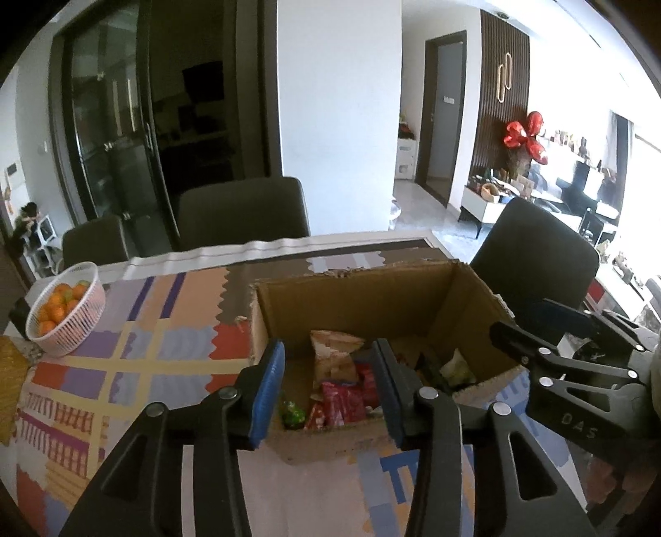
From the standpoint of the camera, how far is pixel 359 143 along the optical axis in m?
1.134

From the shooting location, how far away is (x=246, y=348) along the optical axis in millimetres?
349

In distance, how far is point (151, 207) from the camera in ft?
4.179

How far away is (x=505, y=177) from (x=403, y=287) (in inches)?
100.54

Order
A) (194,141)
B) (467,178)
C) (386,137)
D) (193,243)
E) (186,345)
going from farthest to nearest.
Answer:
1. (467,178)
2. (194,141)
3. (386,137)
4. (193,243)
5. (186,345)

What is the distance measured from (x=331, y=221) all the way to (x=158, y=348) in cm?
118.7

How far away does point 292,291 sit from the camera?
0.244 m

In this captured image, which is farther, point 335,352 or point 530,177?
point 530,177

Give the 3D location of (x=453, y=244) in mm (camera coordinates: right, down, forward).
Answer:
(1080, -312, 1978)

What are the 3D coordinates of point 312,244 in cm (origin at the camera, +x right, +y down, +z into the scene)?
(-3.3, -8.1, 56.6)

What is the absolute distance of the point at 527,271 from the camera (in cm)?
55.7

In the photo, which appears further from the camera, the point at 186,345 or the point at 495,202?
the point at 495,202

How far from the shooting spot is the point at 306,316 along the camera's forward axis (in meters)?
0.272

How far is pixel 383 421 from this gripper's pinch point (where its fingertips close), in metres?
0.063

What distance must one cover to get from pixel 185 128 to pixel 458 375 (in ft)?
5.535

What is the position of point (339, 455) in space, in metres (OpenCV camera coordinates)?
(0.014, 0.195, 0.235)

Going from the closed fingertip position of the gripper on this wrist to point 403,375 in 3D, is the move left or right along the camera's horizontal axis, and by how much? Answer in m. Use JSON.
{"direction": "right", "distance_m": 0.029}

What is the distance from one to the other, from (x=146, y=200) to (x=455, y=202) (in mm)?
2733

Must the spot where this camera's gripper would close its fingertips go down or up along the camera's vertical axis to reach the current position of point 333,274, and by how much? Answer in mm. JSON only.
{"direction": "up", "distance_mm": 41}

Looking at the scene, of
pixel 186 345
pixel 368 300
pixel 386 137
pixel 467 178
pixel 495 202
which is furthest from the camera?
pixel 467 178

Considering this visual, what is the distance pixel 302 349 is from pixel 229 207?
0.488 m

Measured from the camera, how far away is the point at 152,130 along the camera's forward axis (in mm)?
959

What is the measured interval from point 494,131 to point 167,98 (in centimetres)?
263.6

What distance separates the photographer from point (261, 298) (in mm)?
241

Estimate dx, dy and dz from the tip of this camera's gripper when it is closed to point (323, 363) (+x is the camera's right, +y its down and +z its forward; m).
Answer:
(-0.004, 0.058, 0.144)

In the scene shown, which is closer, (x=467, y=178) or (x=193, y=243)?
(x=193, y=243)

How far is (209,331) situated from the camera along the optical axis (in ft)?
1.217
